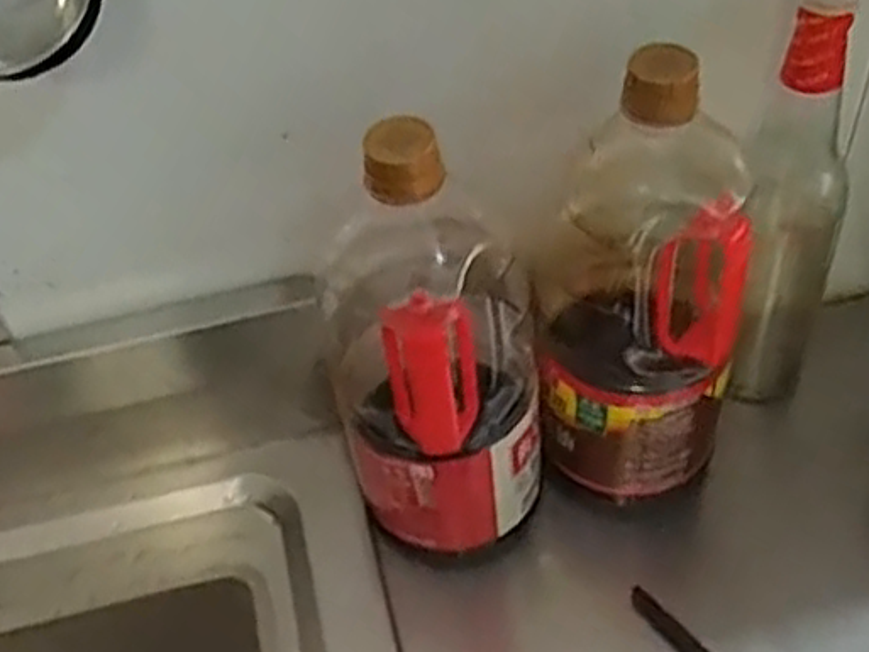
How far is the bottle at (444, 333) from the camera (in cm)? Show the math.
Edge pixels: (409, 116), (447, 552)
Actual size: about 23.4 cm
Size in the image = sqrt((447 - 409)^2 + (552 - 116)^2) = 438 px
Focal length: about 1060 px
Distance = focal length * actual size / size in the image = 1060 * 23.4 / 438 = 56.6 cm
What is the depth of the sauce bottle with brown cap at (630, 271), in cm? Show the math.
Edge pixels: (679, 46), (604, 497)
Actual size: about 24.8 cm
Size in the image = sqrt((679 - 604)^2 + (497 - 46)^2) = 457 px
Distance = focal length * actual size / size in the image = 1060 * 24.8 / 457 = 57.5 cm
